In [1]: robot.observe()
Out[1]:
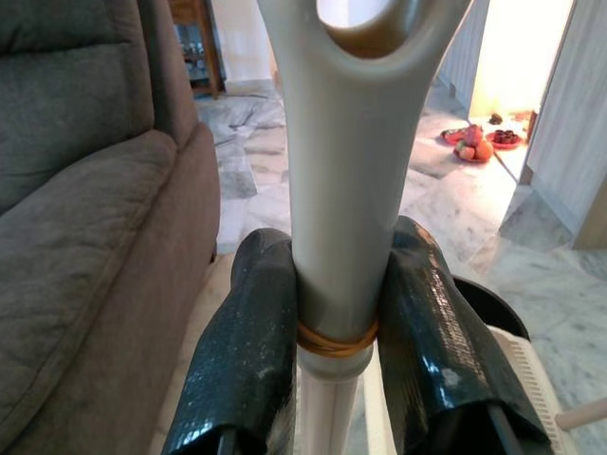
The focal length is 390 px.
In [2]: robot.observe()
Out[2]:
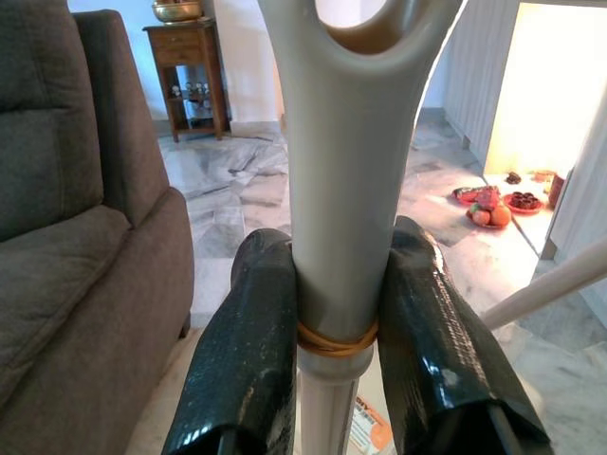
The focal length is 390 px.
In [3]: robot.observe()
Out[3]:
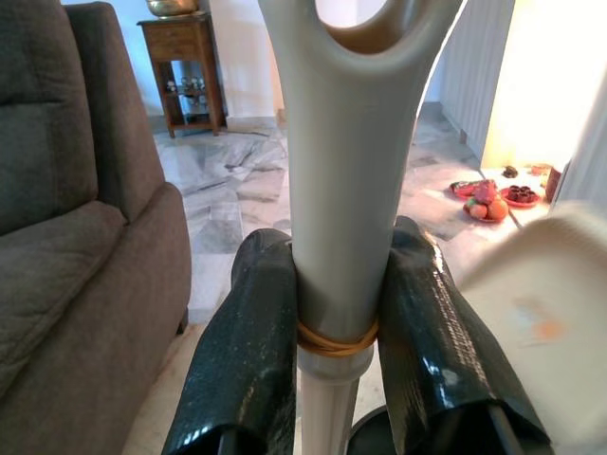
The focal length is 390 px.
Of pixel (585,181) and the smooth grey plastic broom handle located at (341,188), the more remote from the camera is pixel (585,181).
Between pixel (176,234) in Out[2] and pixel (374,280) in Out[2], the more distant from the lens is pixel (176,234) in Out[2].
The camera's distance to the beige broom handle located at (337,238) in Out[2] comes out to 0.073 metres.
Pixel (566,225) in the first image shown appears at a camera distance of 1.281 metres.
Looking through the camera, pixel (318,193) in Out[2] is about 0.070 metres away.
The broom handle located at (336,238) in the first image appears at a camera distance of 0.071 metres.
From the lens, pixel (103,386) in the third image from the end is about 0.502 metres away.
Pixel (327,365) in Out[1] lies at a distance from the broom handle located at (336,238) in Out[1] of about 0.037 metres.
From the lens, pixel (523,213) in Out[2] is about 1.535 metres away.
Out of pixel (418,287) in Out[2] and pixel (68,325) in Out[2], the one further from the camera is pixel (68,325) in Out[2].
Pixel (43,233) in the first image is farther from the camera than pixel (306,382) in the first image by 0.426 metres.
